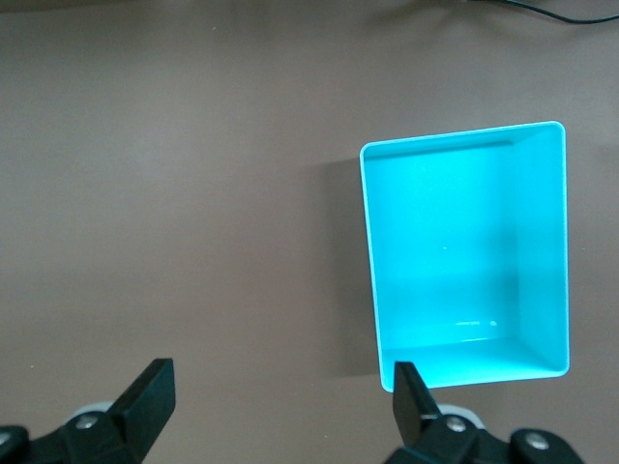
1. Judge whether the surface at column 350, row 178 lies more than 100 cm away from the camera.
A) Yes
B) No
B
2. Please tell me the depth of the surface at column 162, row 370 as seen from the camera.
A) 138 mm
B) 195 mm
A
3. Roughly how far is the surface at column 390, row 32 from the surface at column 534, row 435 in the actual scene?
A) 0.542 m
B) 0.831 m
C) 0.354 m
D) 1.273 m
A
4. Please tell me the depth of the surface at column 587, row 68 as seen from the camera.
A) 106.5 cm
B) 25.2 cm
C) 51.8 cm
C
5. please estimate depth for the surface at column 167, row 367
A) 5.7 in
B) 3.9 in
A
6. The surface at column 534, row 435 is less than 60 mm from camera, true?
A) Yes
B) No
B
